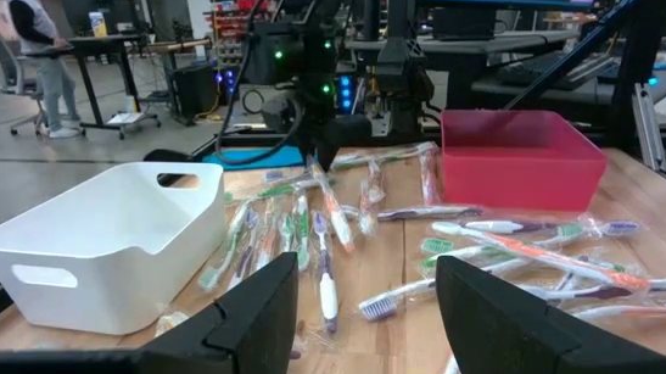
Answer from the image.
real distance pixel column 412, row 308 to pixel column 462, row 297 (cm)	26.4
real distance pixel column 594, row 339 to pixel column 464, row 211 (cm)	45.6
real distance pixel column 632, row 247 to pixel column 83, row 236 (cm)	58.2
